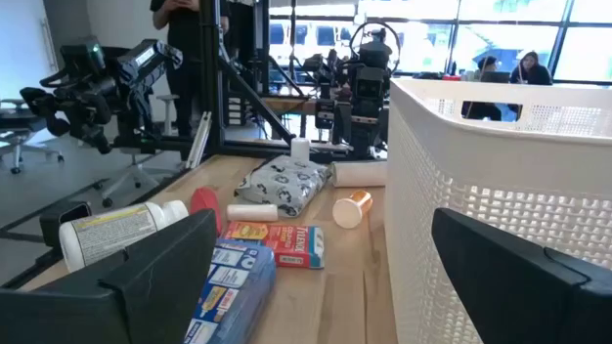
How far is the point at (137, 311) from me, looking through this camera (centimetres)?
6.2 cm.
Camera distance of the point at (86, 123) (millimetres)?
Its depth is about 734 mm.
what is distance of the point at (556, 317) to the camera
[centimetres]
I'd say 6.3 cm.
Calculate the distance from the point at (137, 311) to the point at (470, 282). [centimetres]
The distance is about 8.4 cm.
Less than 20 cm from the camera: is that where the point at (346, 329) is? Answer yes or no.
No.
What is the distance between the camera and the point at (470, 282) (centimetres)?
It's about 8.8 cm away.
